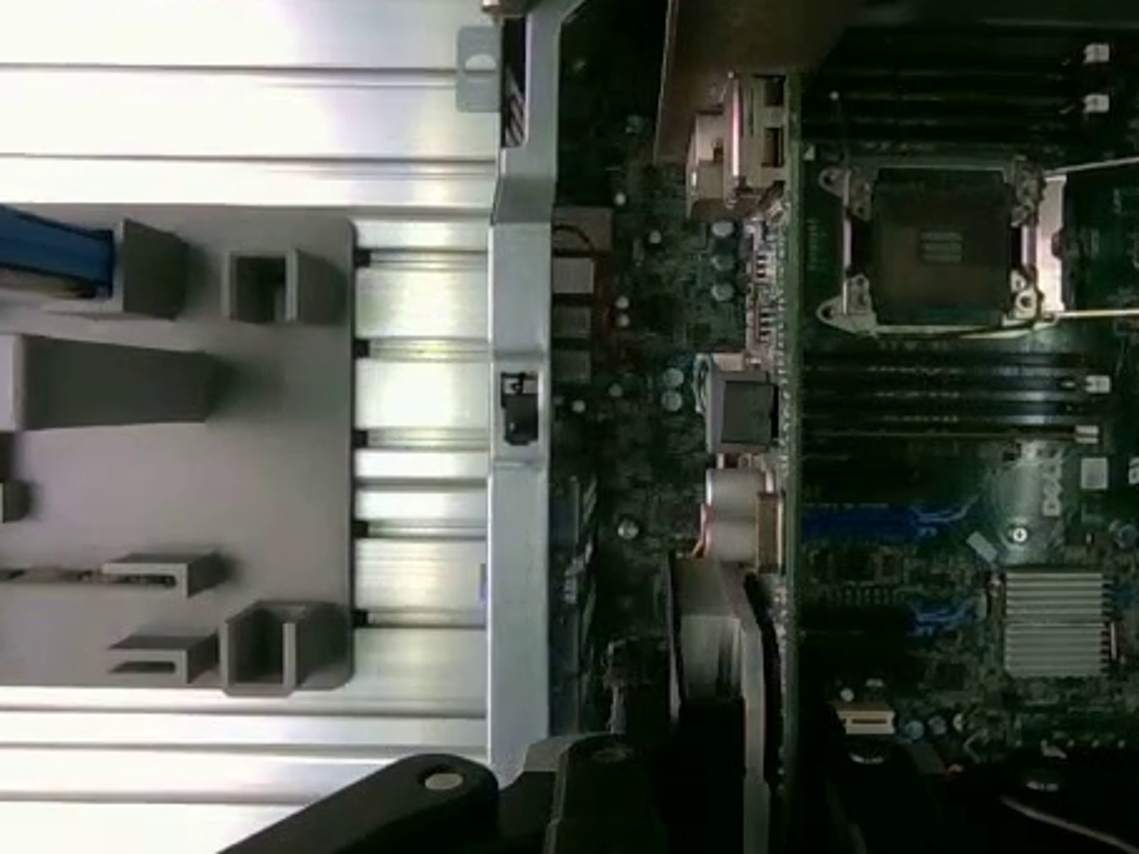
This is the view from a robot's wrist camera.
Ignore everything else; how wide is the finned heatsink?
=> Probably around 1.7 inches.
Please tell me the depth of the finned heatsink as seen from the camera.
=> It's about 16.4 inches away.
